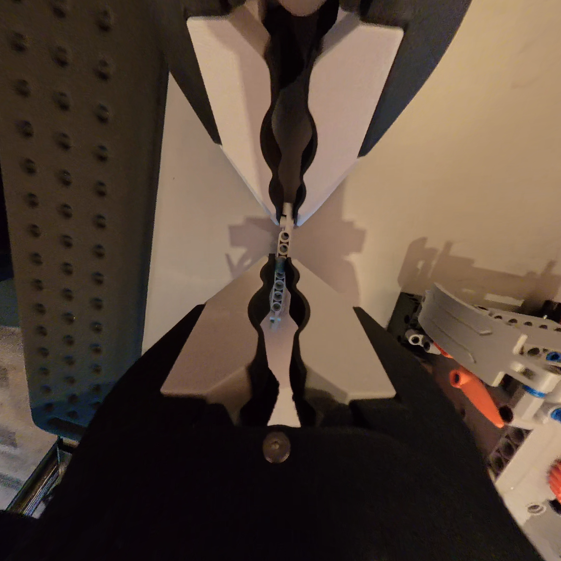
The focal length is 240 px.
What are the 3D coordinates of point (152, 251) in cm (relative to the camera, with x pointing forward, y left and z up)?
(18.7, 10.0, 2.3)

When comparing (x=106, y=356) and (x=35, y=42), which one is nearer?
(x=35, y=42)

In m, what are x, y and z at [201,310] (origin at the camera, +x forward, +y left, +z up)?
(0.091, 0.030, -0.011)

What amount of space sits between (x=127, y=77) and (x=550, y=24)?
0.223m

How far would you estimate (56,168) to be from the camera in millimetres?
154

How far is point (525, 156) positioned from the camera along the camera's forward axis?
140mm

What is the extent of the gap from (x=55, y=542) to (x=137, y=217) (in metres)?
0.167

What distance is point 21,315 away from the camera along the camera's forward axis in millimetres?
196

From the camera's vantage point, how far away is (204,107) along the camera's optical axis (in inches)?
3.68

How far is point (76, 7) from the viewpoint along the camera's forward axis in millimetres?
125

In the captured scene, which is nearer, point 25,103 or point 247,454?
point 247,454

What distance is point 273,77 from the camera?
82 mm

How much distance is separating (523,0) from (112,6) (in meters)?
0.208

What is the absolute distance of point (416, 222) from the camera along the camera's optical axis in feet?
0.521

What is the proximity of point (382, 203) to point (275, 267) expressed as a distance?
84 mm

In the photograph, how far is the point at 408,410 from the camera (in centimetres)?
6.0

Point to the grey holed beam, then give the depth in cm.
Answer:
(283, 243), 15.2 cm

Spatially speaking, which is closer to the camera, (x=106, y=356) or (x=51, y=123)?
(x=51, y=123)
